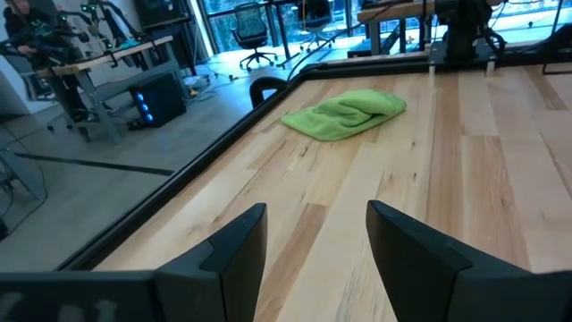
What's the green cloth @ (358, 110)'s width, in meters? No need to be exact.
about 0.06 m

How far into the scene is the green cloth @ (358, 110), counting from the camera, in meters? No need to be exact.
about 0.45 m

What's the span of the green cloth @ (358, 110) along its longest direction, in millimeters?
about 170 mm

